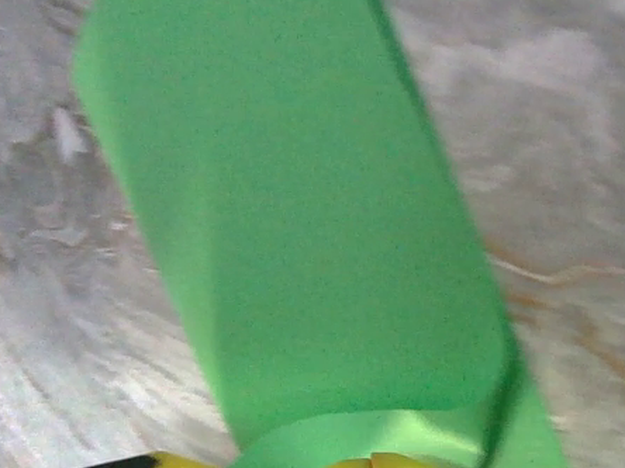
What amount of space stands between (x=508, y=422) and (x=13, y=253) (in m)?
0.272

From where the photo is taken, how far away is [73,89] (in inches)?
6.90

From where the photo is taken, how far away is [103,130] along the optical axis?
167 mm

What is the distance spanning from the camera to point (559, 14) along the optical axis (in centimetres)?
6.3

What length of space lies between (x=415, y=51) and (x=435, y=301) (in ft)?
0.122

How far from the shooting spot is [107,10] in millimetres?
147

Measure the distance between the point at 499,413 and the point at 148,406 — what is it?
0.495ft

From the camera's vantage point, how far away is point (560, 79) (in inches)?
2.53

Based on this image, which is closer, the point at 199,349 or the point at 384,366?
the point at 384,366

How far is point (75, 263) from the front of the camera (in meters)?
0.217

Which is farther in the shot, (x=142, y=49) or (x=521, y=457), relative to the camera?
(x=142, y=49)

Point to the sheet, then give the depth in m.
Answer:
(294, 218), 0.107 m

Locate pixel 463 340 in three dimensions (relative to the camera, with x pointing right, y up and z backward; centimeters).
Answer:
(2.3, -1.6, -8.2)

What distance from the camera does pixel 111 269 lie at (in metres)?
0.189

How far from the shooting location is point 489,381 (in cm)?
8.0

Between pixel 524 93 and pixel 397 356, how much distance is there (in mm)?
48

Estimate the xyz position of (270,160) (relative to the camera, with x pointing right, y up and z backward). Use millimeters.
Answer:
(-8, 14, -109)

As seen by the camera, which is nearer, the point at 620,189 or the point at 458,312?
the point at 620,189
